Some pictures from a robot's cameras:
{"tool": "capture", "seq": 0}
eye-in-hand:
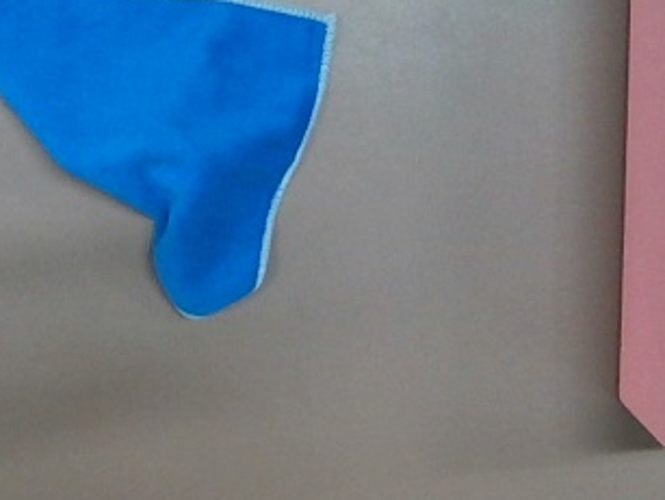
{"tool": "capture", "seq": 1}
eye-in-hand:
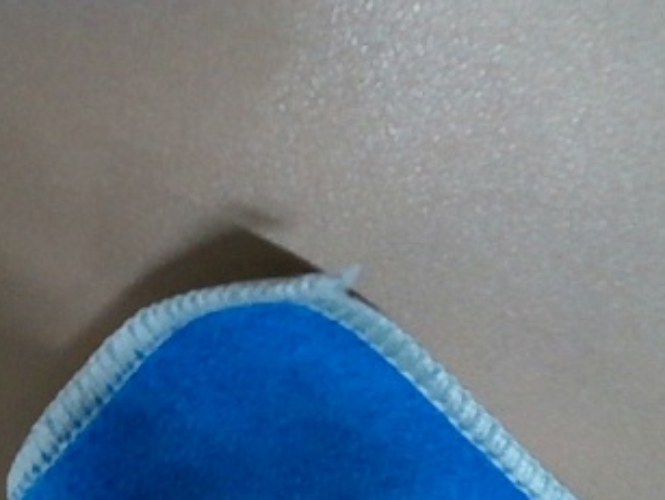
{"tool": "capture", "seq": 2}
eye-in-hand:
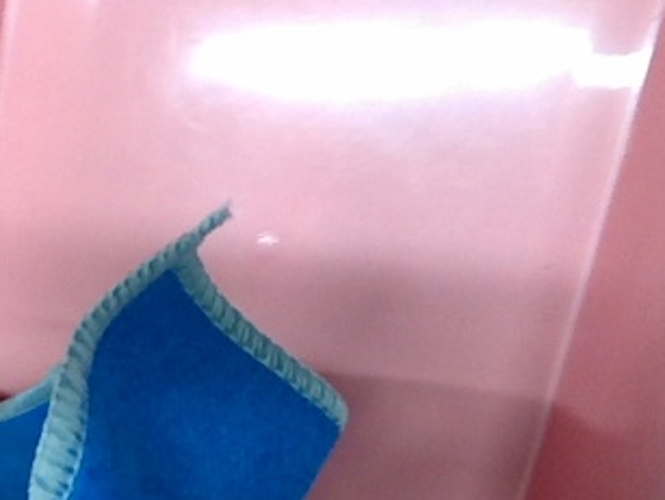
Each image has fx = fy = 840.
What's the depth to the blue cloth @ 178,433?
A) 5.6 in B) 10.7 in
A
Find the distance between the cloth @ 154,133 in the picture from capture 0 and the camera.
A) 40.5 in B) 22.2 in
B
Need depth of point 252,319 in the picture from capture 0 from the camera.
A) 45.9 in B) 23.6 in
B
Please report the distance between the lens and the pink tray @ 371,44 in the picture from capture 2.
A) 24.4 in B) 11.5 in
B
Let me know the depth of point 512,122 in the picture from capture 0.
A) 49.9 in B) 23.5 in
B
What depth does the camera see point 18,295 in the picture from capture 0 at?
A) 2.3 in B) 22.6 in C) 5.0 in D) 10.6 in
B
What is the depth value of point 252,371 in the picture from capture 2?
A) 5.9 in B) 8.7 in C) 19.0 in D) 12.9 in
A
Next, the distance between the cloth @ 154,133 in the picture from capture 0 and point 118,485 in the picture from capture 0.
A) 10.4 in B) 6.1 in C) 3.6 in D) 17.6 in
A
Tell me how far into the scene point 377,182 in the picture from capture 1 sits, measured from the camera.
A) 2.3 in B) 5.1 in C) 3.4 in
B
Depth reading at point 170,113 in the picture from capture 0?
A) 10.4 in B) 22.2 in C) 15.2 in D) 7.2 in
B
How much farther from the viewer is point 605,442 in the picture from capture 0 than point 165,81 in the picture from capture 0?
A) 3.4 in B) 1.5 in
A
